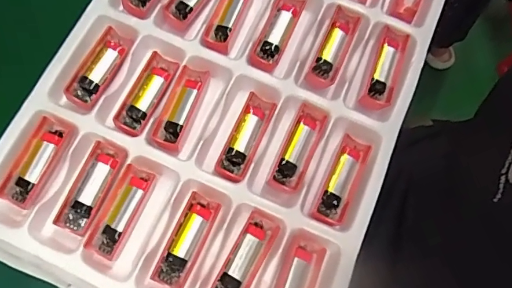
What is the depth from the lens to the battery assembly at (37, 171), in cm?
36.4
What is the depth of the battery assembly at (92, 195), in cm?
36.2
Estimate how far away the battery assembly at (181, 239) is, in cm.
35.1
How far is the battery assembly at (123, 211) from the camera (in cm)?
35.9
